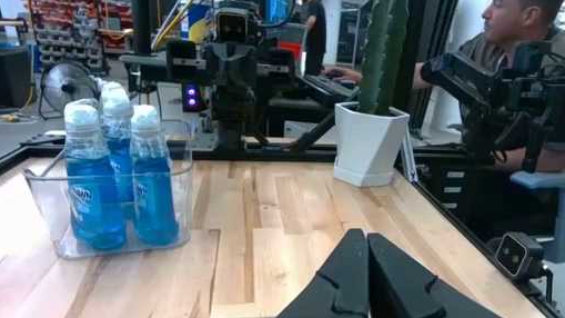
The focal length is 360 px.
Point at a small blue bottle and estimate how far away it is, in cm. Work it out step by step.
Pixel: (154, 218)
Endpoints: (149, 105), (157, 244)
Span in the image = √((157 - 149)² + (244 - 105)²) = 139 px
Real span ≈ 16.3 cm
Depth = focal length × real span / span in the image = 360 × 16.3 / 139 = 42.2 cm
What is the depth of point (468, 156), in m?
0.874
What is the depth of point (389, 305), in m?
0.076
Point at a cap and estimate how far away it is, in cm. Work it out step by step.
Pixel: (81, 113)
Endpoints: (82, 102), (82, 131)
Span in the image = 131 - 102 = 29 px
Real span ≈ 3.0 cm
Depth = focal length × real span / span in the image = 360 × 3.0 / 29 = 37.2 cm
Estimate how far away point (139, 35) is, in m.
0.955
